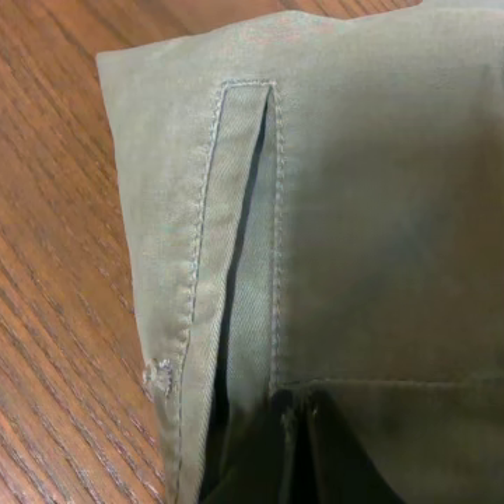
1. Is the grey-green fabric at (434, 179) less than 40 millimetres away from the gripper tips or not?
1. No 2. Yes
1
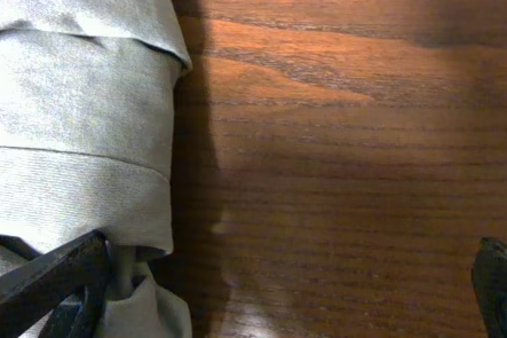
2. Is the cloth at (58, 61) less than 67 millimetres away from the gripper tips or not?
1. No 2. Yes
1
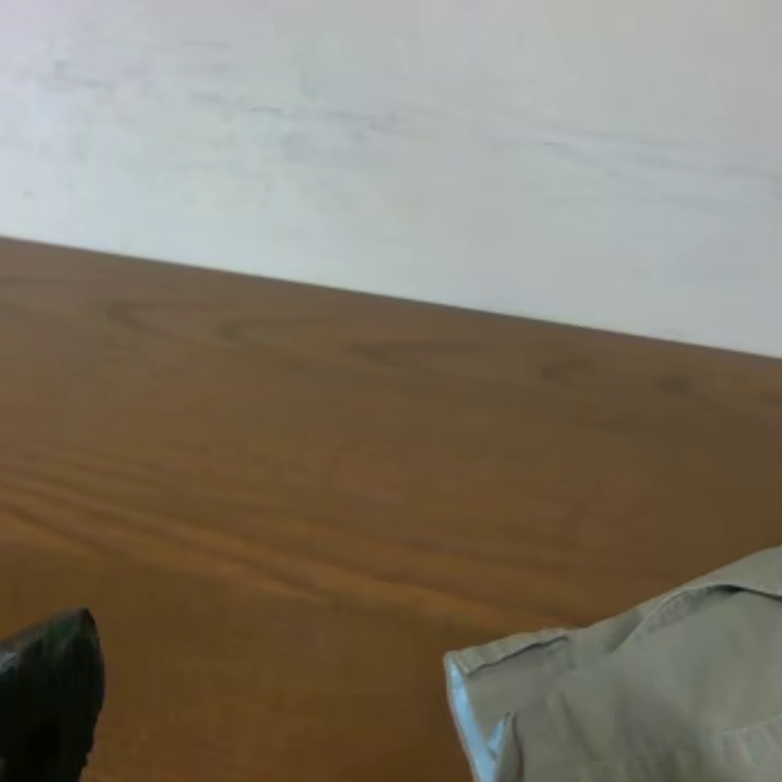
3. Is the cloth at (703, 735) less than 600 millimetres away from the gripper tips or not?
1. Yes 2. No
1
